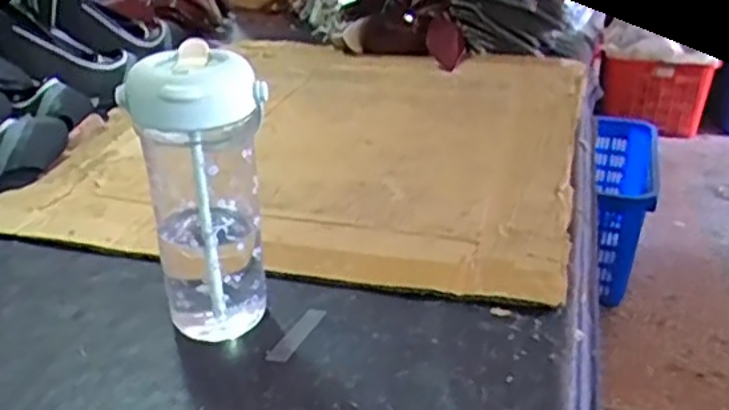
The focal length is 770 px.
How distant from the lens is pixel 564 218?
73.9 cm

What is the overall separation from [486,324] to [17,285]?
408 mm

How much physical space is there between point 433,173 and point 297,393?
37.3 centimetres

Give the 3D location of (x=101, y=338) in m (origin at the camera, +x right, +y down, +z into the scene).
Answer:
(-0.208, 0.106, 0.606)

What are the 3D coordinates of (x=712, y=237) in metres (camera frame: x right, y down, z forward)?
(0.988, 0.093, 2.176)

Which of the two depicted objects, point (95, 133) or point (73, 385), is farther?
point (95, 133)

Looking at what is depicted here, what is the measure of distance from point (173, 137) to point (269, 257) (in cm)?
22.8

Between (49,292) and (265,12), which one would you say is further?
(265,12)

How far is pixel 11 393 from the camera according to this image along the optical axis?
0.552 m

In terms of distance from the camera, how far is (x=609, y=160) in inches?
89.90

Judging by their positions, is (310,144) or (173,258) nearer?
(173,258)

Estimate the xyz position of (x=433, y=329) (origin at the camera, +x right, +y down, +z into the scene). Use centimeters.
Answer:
(5.4, 9.8, 60.7)

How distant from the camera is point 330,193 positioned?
31.83 inches

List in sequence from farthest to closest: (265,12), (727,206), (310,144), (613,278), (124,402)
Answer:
1. (727,206)
2. (613,278)
3. (265,12)
4. (310,144)
5. (124,402)

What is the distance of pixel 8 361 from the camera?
1.914 feet

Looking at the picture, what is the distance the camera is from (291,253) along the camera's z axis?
0.726 metres

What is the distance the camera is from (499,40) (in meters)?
1.318

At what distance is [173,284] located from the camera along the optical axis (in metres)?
0.588

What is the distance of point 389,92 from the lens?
3.603 feet

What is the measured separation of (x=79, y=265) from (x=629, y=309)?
159.4cm

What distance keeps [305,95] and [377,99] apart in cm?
11.2

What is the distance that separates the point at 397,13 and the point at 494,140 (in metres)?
0.442

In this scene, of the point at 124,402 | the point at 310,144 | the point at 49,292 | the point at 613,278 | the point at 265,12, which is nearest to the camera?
the point at 124,402
